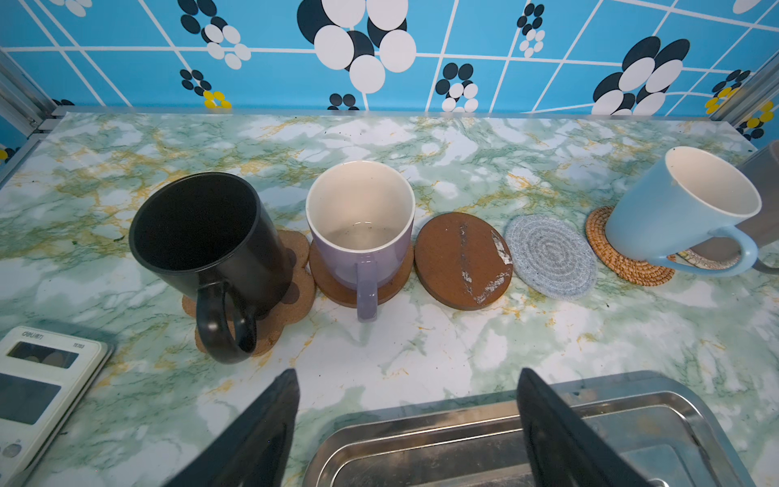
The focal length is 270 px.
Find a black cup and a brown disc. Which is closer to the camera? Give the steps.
Black cup: pixel (204, 237), depth ≈ 23.7 cm
Brown disc: pixel (461, 251), depth ≈ 30.3 cm
Depths: 23.7 < 30.3
Answer: black cup
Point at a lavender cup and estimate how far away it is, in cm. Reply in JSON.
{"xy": [361, 203], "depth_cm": 27.3}
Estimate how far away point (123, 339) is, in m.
0.237
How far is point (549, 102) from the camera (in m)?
0.505
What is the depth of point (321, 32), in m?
0.378
